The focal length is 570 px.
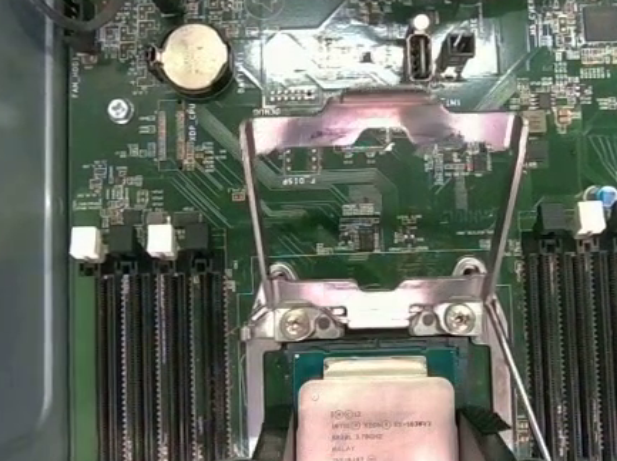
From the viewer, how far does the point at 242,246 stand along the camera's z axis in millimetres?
168

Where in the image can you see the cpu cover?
(382,117)

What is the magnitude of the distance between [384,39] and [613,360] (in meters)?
0.12

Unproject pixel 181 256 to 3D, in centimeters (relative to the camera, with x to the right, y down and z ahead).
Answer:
(-3.6, 0.7, 16.4)

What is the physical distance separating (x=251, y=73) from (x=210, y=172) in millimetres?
33

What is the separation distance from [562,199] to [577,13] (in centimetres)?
5.8

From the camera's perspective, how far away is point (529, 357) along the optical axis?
0.16 meters

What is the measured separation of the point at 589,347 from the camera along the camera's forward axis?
15.8 cm

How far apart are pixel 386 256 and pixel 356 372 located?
0.03m

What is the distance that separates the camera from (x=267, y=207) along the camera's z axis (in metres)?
0.17

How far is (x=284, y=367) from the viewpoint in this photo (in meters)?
0.16

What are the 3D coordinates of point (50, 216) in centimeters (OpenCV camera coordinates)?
(-7.4, -0.4, 16.7)

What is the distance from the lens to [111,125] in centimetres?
17.2

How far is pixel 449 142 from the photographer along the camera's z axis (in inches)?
6.51

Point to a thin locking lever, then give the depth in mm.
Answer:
(515, 367), 160 mm

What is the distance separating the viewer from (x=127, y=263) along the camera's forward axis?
163mm

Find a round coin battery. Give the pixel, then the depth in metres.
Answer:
(193, 59), 0.165 metres
